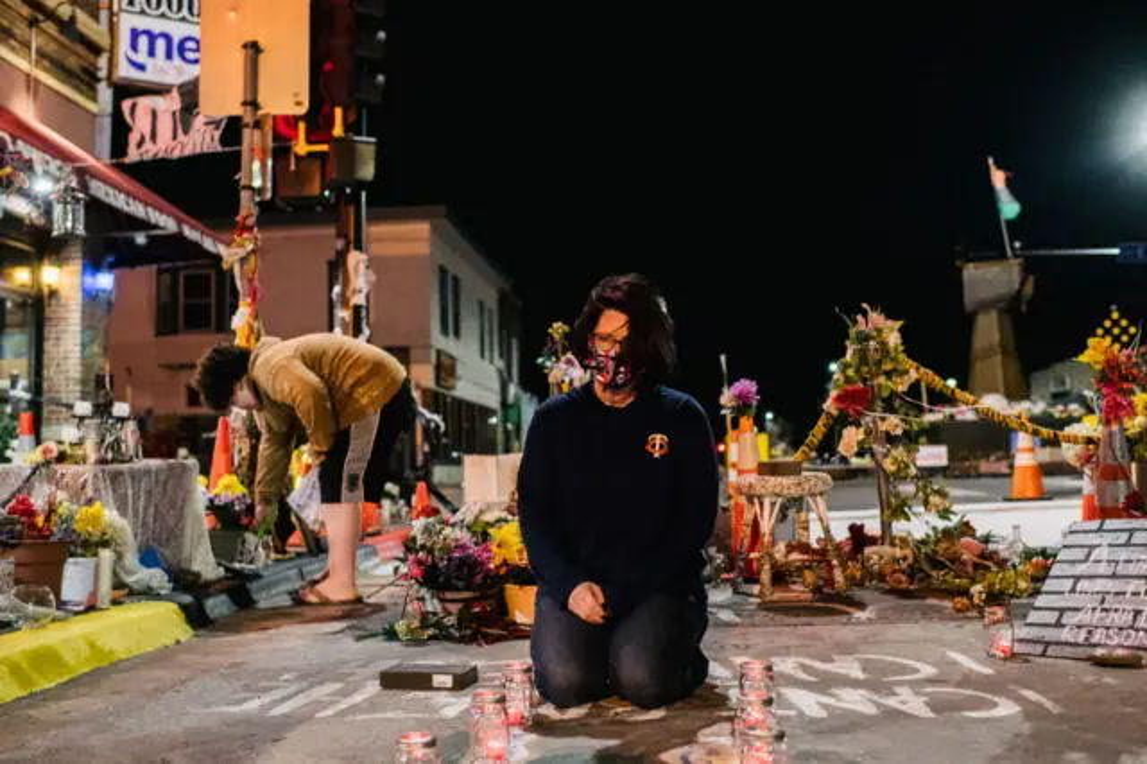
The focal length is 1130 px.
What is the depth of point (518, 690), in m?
3.859
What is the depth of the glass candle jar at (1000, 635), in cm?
501.6
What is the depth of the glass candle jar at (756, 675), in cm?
378.9
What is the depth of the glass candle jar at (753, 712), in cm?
323.0
